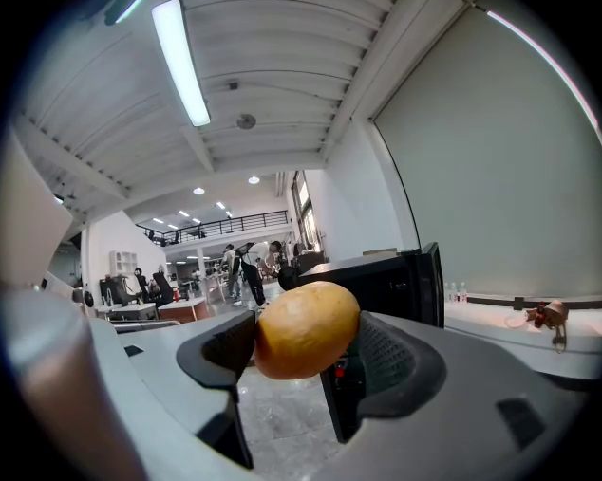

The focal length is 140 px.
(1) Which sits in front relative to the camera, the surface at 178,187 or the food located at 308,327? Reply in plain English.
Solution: The food located at 308,327 is the nearer one.
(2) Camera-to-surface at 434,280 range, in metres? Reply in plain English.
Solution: Maybe 0.32 metres.
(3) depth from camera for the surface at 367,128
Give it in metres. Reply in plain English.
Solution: Estimated at 1.49 metres.
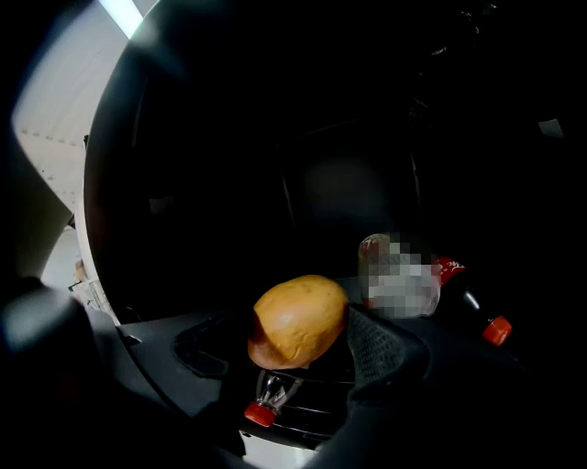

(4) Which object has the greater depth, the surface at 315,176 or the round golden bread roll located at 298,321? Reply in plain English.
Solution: The surface at 315,176 is more distant.
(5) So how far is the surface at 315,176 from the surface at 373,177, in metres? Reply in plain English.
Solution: Roughly 0.12 metres.
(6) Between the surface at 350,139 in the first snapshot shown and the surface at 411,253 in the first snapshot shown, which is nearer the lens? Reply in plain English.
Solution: Going with the surface at 411,253 in the first snapshot shown.
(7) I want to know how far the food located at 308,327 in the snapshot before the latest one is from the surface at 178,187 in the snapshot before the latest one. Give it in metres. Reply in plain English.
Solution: That's roughly 3.11 metres.
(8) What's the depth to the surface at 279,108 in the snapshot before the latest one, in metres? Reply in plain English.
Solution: It's about 1.53 metres away.
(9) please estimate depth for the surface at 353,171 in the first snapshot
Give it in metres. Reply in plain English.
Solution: Roughly 1.89 metres from the viewpoint.
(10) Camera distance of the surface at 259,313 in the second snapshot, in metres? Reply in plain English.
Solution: Somewhere near 0.08 metres.
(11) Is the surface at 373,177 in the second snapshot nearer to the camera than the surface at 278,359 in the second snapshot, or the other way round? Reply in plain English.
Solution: The surface at 278,359 in the second snapshot is closer.
